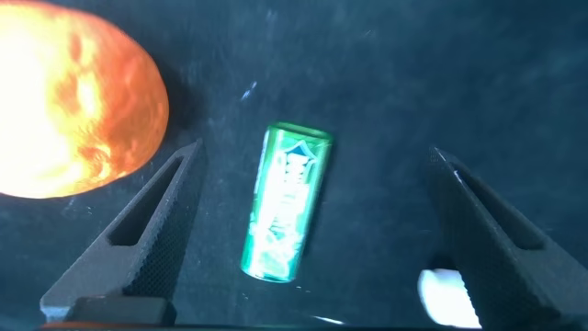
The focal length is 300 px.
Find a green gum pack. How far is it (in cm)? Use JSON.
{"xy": [286, 202], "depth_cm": 14.4}
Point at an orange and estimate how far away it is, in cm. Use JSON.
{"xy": [74, 109], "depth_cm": 9.1}
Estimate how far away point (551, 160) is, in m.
0.142
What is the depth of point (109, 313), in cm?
6.1
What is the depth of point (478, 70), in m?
0.132
